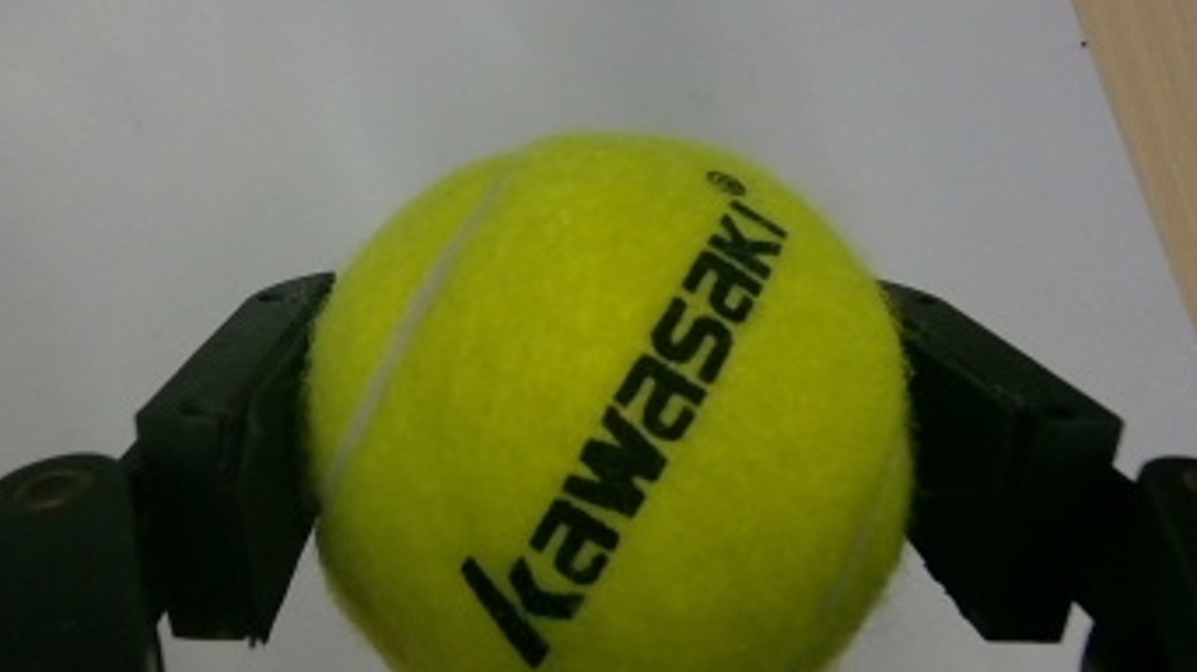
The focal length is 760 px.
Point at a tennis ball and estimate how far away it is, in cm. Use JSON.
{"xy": [610, 456], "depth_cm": 6.3}
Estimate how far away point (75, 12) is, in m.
0.205
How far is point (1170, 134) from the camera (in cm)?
28.4
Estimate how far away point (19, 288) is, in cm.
19.8
